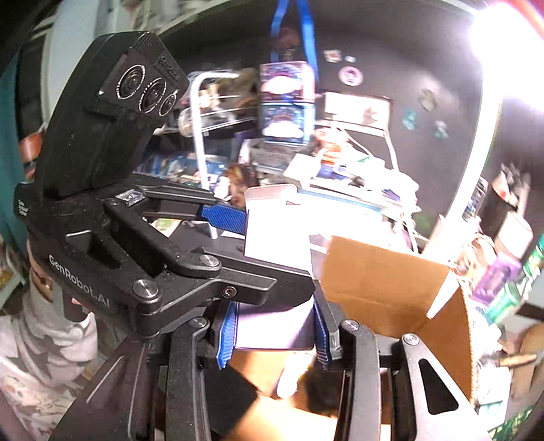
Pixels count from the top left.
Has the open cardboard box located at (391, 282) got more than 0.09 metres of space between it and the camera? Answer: yep
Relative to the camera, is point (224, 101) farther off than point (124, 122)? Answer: yep
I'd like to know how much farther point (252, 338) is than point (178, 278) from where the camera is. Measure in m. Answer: 0.024
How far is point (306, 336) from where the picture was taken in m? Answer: 0.086
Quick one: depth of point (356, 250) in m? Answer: 0.198
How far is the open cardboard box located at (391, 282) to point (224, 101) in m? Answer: 0.457
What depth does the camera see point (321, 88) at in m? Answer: 0.417
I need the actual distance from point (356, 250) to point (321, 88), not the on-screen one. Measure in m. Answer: 0.435
